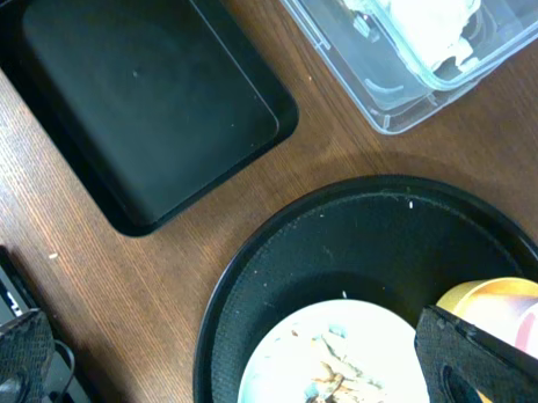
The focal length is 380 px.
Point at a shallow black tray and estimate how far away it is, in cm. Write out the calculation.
Location: (384, 239)
Opposite edges: (204, 318), (509, 220)
Apparent size = √((509 - 204)² + (318 - 220)²) = 320 px
Actual size ≈ 30.5 cm
Depth = focal length × actual size / apparent size = 380 × 30.5 / 320 = 36.2 cm
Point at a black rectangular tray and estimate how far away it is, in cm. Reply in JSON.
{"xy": [152, 92], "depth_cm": 35.7}
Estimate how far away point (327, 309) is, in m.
0.348
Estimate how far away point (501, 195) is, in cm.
38.1
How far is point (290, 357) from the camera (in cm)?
34.7
